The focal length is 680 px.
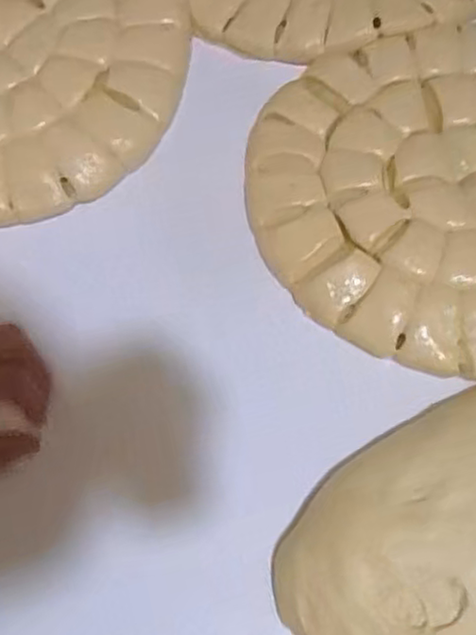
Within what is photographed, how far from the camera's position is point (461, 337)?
19.10 inches

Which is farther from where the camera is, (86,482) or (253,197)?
(253,197)

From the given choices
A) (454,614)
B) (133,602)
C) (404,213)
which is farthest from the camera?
(404,213)

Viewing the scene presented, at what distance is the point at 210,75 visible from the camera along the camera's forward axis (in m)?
0.596

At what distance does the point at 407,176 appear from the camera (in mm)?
531

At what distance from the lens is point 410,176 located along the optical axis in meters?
0.531

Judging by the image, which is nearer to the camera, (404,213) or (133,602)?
(133,602)

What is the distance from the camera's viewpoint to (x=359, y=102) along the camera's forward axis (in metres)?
0.563

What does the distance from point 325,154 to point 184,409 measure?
0.761 feet

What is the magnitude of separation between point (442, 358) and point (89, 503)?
0.274 meters

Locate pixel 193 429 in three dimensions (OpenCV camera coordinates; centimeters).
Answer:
(-3.2, 8.3, 49.5)

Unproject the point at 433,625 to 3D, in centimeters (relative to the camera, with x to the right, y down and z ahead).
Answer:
(11.9, 18.8, 39.5)

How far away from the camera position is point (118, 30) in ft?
1.978

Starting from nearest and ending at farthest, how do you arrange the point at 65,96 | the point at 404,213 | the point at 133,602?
the point at 133,602 → the point at 404,213 → the point at 65,96

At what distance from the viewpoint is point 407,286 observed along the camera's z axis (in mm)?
501

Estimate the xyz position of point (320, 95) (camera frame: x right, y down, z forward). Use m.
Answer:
(0.069, -0.181, 0.569)

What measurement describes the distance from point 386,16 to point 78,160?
0.284 metres

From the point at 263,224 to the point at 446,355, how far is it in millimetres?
174

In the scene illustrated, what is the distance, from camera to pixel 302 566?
42.9cm

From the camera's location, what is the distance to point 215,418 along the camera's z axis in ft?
1.628

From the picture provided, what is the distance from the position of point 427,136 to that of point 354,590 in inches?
13.87

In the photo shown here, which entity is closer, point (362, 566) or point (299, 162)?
point (362, 566)

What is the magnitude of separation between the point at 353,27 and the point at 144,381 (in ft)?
1.125
